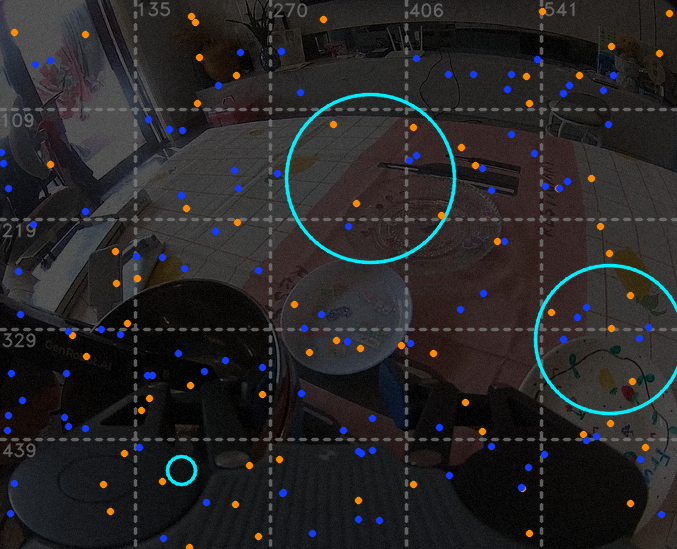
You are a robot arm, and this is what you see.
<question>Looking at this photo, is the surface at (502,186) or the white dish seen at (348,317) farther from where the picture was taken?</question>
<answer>That would be the surface at (502,186).</answer>
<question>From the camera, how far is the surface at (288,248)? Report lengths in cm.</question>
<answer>I'd say 32.6 centimetres.</answer>
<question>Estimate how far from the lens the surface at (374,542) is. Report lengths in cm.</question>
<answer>It's roughly 3.5 centimetres from the lens.</answer>
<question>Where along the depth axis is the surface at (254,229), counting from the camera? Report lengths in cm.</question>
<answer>Estimated at 36.4 centimetres.</answer>
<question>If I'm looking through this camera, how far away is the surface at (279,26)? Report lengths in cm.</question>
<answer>167.6 centimetres.</answer>
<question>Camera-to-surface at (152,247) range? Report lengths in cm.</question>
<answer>Close to 37.8 centimetres.</answer>
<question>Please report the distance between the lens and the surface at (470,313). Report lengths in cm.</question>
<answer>The camera is 23.2 centimetres from the surface at (470,313).</answer>
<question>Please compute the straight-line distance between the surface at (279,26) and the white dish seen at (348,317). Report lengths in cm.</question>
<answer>Around 222.6 centimetres, point to point.</answer>
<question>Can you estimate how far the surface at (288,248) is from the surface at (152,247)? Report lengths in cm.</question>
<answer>About 19.9 centimetres.</answer>
